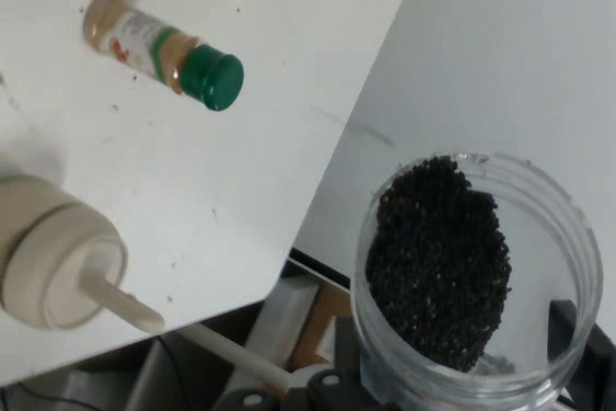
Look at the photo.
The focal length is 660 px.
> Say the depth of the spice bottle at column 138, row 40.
41.4 centimetres.
